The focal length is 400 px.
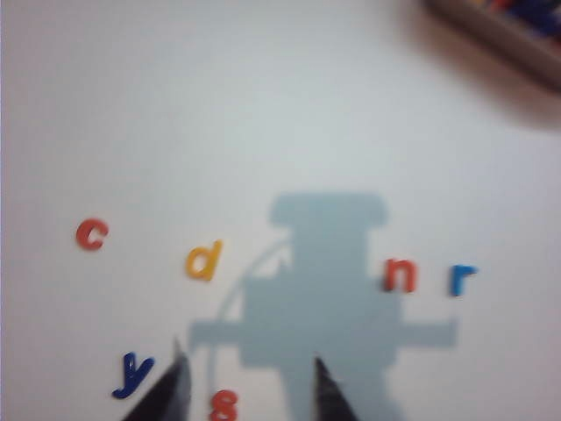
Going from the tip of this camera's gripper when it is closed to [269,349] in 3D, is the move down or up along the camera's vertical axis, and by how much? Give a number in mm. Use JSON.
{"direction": "down", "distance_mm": 69}

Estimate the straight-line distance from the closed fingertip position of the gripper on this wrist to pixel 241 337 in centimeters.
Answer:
21.9

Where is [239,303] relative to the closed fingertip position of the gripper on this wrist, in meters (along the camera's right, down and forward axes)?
(-0.027, 0.036, 0.213)

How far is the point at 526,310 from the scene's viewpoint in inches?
11.81

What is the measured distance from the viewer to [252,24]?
13.61 inches

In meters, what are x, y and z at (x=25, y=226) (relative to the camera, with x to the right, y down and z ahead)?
(-0.212, 0.014, 0.327)

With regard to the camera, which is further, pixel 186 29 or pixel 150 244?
pixel 186 29

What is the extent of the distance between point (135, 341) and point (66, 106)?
20.5 cm

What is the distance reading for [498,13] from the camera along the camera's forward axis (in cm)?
28.5

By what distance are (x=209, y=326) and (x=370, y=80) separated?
0.24 m

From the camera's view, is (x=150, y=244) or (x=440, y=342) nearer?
(x=440, y=342)

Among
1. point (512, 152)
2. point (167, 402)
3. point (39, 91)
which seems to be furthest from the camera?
point (39, 91)

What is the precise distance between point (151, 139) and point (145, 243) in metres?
0.09

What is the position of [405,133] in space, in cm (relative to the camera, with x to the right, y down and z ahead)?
(9.8, -6.1, 32.5)

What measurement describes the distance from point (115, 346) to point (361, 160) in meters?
0.24

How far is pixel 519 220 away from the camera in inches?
12.23

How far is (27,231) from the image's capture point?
326mm

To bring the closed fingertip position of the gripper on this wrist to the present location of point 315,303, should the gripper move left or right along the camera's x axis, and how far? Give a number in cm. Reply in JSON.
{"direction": "right", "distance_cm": 3.2}

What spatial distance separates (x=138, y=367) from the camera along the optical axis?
30.2 centimetres

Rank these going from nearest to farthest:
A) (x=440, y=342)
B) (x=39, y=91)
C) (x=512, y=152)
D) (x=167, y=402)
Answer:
(x=167, y=402), (x=440, y=342), (x=512, y=152), (x=39, y=91)

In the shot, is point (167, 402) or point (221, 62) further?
point (221, 62)

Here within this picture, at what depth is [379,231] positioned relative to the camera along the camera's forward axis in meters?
0.31

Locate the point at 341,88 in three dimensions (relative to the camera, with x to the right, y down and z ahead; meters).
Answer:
(0.047, -0.101, 0.334)

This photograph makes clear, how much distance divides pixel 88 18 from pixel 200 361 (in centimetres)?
30.8

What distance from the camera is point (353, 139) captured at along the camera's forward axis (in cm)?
32.6

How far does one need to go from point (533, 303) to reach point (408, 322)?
94 mm

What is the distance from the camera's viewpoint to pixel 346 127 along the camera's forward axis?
0.33 meters
